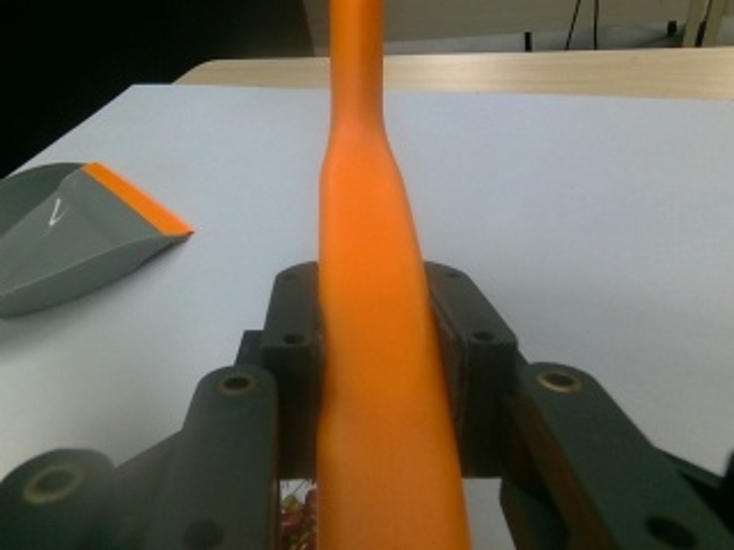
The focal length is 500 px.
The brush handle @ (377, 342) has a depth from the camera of 8.6 cm.
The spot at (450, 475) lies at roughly 7.4 cm from the camera.
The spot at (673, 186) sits 23.4 cm from the camera.
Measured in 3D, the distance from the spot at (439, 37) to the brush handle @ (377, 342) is 157.7 cm.
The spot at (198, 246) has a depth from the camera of 28.7 cm.
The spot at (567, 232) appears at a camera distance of 22.8 cm.
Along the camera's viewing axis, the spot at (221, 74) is 54.4 cm out.
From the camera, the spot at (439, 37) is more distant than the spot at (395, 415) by 140.1 cm.
